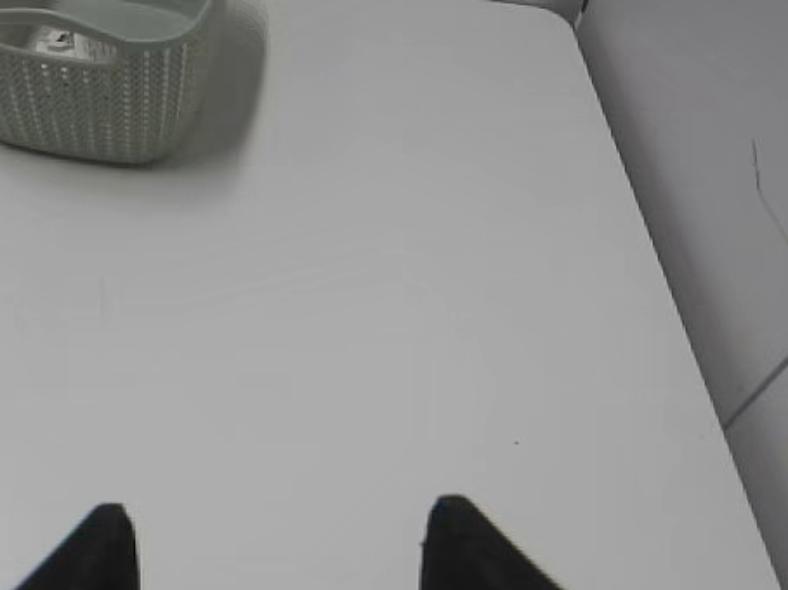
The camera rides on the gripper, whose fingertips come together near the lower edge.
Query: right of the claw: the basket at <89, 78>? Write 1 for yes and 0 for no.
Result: 0
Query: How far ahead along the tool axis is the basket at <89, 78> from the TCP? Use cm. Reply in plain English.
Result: The axial distance from the jaws to the basket at <89, 78> is 37.4 centimeters.
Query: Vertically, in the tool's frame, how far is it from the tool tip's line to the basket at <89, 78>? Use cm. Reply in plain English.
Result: The TCP, moving up or down in the tool frame to center on the basket at <89, 78>, needs to go 3.4 centimeters up.
